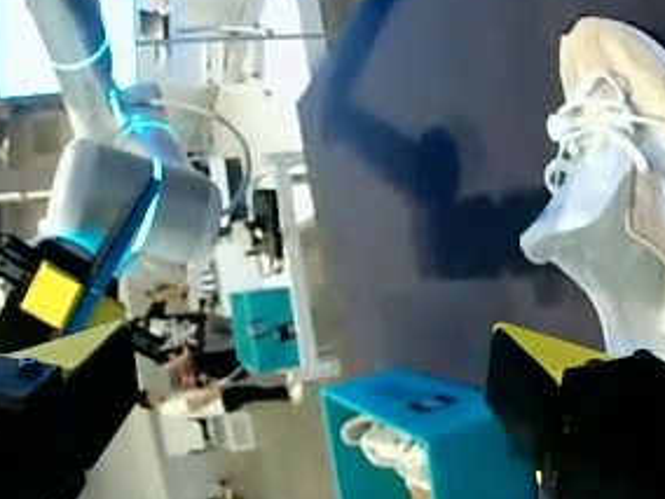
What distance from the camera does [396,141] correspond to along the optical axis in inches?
29.44

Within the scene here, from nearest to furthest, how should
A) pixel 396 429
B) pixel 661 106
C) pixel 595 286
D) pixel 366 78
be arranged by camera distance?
1. pixel 661 106
2. pixel 595 286
3. pixel 396 429
4. pixel 366 78

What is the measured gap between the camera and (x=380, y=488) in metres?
0.838

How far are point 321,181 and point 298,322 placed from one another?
0.658 metres

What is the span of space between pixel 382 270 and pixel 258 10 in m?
3.608

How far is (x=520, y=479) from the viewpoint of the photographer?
0.517 metres

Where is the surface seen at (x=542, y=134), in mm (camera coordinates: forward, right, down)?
(457, 212, -107)

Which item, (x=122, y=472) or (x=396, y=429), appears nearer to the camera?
(x=396, y=429)

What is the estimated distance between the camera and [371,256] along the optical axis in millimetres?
903

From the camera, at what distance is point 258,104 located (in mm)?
4218

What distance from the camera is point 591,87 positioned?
30.4cm

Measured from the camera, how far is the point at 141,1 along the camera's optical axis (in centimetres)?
350.2

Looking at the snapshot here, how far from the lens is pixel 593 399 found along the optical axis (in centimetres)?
7.0

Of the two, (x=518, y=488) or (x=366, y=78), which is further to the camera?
(x=366, y=78)

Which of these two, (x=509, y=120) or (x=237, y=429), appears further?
(x=237, y=429)

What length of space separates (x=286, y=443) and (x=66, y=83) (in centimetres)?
552.0

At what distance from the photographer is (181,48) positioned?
369.8 centimetres

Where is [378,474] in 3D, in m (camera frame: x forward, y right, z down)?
(0.839, 0.084, 0.415)

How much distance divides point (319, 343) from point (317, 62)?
1849mm

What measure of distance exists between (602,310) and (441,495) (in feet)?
0.933

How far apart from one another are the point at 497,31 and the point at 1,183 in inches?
281.67

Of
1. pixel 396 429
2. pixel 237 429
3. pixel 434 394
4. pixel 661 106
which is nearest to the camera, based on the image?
pixel 661 106

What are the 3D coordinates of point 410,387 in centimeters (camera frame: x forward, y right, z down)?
(72.1, 11.6, 21.1)
